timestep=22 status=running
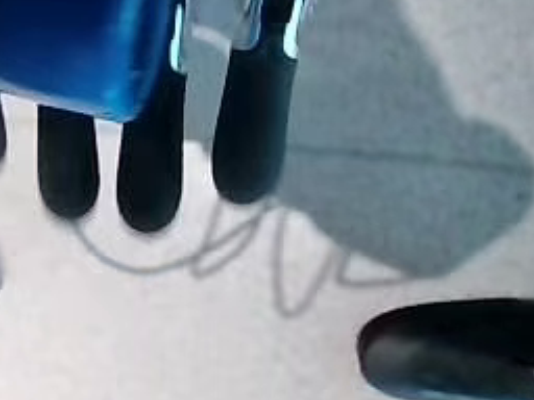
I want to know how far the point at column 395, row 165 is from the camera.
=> 18.7 inches
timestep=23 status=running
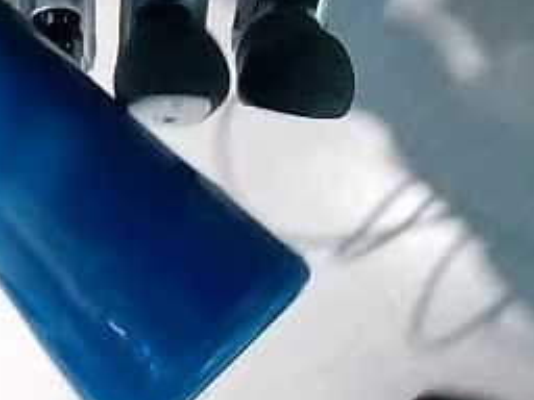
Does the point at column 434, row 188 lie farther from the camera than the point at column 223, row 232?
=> Yes
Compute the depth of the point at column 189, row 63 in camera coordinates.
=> 4.8 inches
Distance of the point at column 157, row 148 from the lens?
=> 3.7 inches
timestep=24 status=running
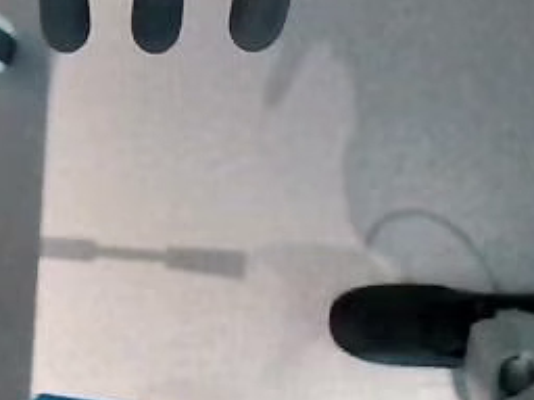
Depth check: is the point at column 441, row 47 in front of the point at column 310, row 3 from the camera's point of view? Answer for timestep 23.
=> No
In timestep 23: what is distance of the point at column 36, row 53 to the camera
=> 3.7 inches
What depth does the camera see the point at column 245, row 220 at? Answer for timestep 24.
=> 25.7 inches
